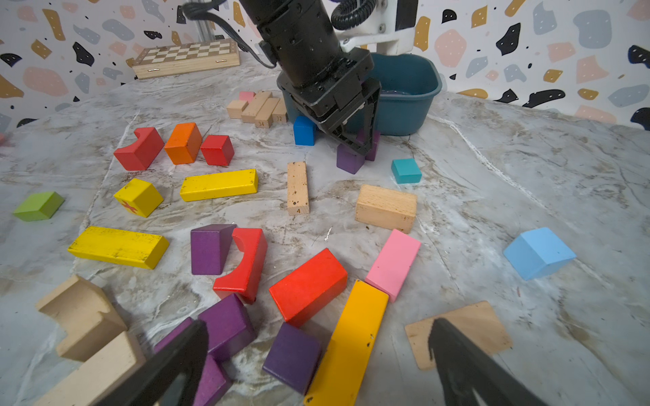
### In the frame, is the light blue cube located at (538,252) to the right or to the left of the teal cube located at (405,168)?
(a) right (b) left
a

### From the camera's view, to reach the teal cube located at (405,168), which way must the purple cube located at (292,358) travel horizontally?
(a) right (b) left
a

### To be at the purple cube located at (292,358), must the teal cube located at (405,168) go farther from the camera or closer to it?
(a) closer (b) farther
a

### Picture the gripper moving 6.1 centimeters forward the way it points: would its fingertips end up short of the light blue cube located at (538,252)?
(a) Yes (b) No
a

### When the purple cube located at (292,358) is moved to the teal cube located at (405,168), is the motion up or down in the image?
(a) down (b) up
b

